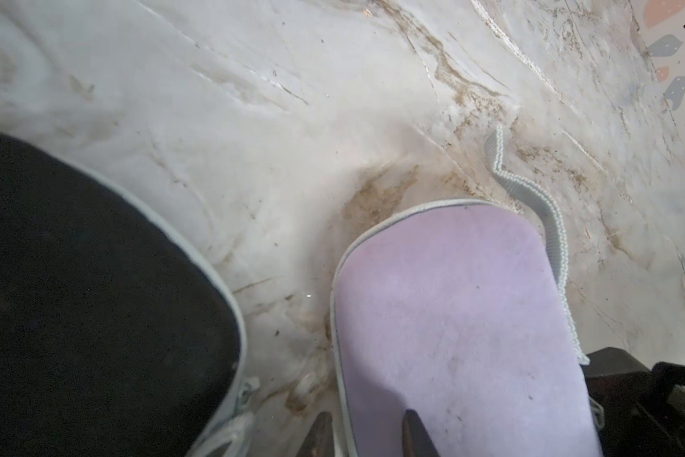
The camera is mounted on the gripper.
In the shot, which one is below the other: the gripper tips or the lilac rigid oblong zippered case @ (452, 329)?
the gripper tips

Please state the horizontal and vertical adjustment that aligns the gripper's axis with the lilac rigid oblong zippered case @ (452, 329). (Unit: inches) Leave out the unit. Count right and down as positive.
[+1.1, -1.0]

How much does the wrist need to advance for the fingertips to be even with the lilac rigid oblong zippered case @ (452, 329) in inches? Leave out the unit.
0.6

